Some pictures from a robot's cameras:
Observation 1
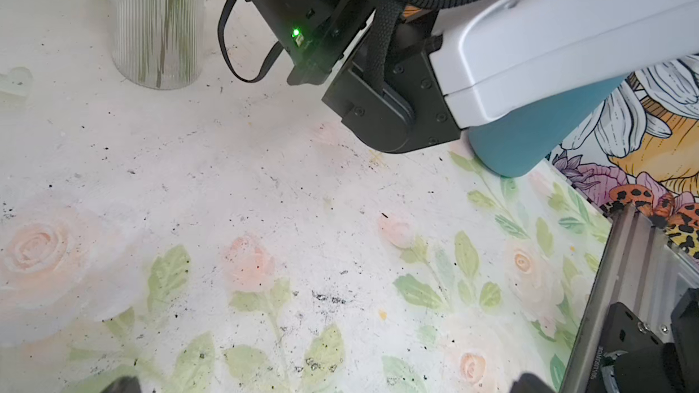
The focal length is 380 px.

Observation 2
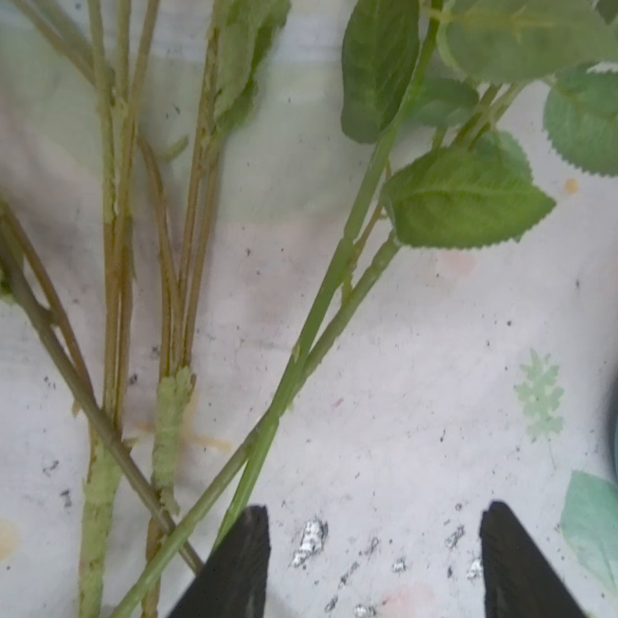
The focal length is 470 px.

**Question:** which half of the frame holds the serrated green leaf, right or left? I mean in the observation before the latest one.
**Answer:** left

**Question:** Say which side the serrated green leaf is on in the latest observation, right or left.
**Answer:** right

